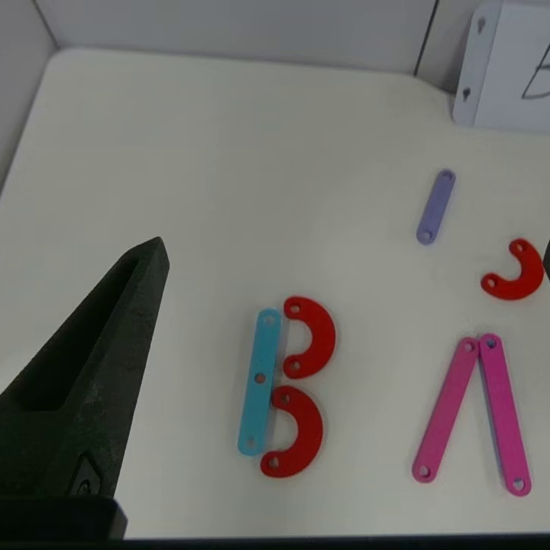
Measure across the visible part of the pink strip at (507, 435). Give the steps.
Real span ≈ 12.9 cm
Edge pixels: (486, 334), (520, 496)
Span in pixels = √((520 - 486)² + (496 - 334)²) = 166 px
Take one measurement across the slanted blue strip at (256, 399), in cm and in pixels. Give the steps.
Real span ≈ 11.9 cm
Edge pixels: (249, 455), (270, 308)
Span in pixels = √((270 - 249)² + (455 - 308)²) = 148 px
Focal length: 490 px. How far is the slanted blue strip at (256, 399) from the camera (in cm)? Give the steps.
Distance = focal length · real span / span in pixels = 490 · 11.9 / 148 = 39.4 cm
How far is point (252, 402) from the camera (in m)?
0.391
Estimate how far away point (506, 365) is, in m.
0.416
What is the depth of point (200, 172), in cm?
49.2
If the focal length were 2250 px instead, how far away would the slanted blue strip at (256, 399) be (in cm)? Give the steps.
Distance = focal length · real span / span in pixels = 2250 · 11.9 / 148 = 180.9 cm
